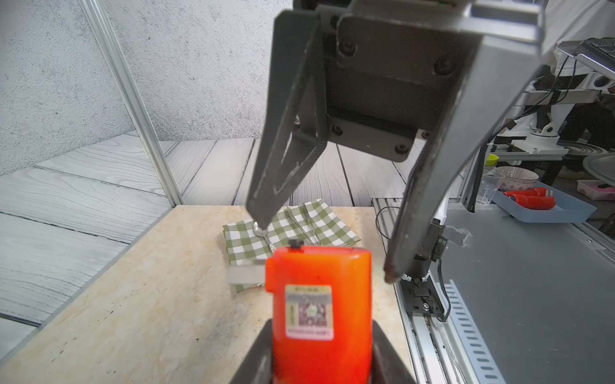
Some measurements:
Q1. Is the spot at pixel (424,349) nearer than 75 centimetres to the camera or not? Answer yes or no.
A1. Yes

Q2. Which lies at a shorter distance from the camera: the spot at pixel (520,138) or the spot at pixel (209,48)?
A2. spot at pixel (209,48)

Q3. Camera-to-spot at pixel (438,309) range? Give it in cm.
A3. 40.5

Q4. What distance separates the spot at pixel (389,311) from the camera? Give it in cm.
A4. 41.7

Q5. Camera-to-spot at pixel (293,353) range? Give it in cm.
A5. 6.8

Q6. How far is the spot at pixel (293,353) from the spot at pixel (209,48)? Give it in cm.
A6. 71.5

